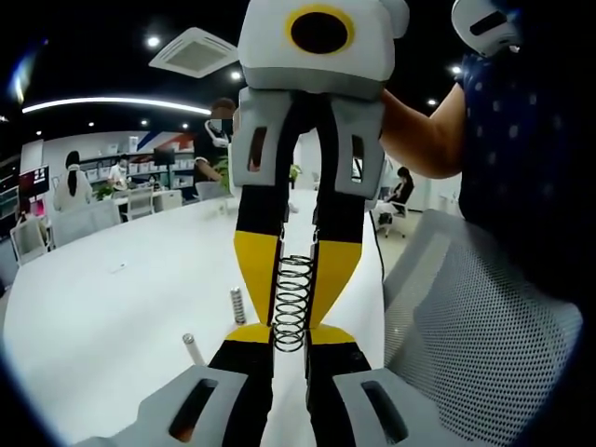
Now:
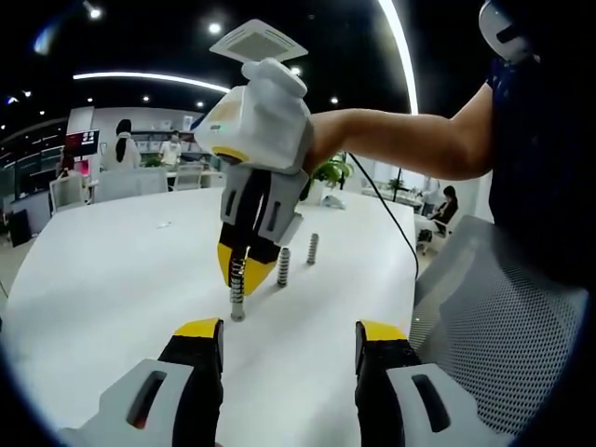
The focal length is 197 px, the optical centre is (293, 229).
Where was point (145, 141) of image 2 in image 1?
[95, 168]
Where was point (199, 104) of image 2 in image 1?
[143, 123]
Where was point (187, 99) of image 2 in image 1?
[131, 118]
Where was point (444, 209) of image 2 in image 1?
[400, 189]
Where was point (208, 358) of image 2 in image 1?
on the gripper
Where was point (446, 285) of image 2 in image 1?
[415, 287]
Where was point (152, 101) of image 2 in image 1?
[97, 125]
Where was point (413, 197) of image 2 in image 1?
hidden
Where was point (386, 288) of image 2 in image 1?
[351, 301]
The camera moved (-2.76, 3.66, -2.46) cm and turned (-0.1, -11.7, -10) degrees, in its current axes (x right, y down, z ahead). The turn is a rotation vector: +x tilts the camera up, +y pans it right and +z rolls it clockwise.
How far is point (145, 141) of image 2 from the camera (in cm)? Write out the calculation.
In image 1: (95, 168)
Lens distortion: too large to triangulate
Depth by eye ~ 313.1 cm
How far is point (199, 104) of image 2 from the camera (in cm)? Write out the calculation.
In image 1: (143, 123)
Lens distortion: too large to triangulate
Depth by eye ~ 379.7 cm
